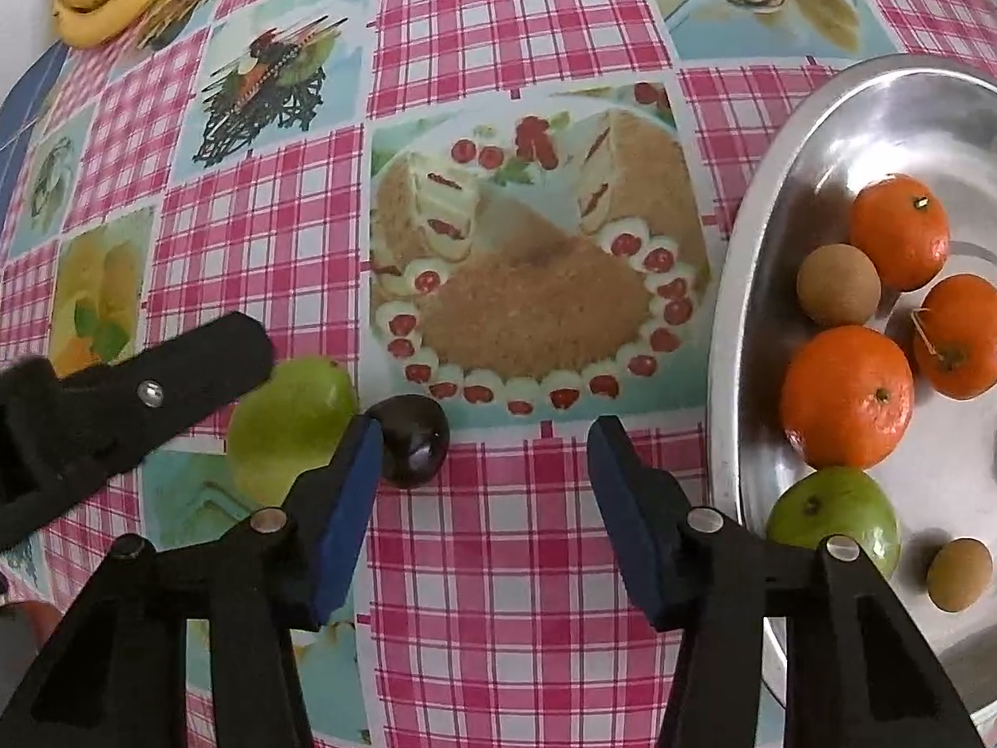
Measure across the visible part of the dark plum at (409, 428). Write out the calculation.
Real size ~ 2.7 cm
Edges: (401, 395), (424, 483)
Apparent size = sqrt((424 - 401)**2 + (483 - 395)**2) = 91 px
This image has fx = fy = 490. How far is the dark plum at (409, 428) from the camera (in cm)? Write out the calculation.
Distance from the camera = focal length * real size / apparent size = 490 * 2.7 / 91 = 14.5 cm
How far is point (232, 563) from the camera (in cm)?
6.3
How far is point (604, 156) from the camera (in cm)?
15.9
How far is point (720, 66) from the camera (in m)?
0.156
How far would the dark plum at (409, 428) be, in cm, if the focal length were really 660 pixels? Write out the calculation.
Distance from the camera = focal length * real size / apparent size = 660 * 2.7 / 91 = 19.6 cm
